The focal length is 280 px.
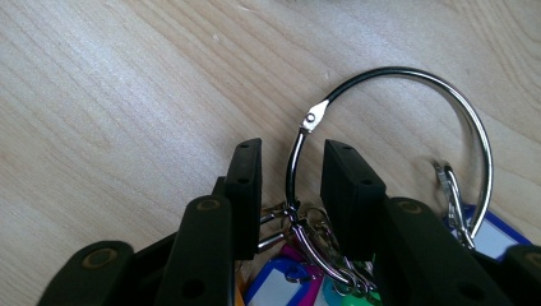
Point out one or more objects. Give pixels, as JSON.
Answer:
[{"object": "large metal key ring", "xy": [447, 89]}]

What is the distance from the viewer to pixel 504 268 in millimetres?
57

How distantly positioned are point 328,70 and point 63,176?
0.117m

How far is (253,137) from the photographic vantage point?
0.114 meters

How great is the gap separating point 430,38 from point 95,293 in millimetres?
131

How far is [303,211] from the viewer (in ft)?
0.403

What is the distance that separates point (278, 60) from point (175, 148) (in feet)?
0.179

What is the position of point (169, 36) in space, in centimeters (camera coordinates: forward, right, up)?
(10.4, -3.8, 4.4)

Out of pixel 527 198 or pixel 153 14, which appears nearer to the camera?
pixel 153 14

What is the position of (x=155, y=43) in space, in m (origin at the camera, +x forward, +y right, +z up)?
(0.104, -0.043, 0.041)

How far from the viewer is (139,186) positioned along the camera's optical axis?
0.117m

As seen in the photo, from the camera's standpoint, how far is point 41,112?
10.8 centimetres

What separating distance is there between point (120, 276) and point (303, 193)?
0.269ft

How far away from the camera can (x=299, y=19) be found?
105 mm

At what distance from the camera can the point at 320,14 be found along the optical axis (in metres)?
0.104

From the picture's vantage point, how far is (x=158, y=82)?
108mm
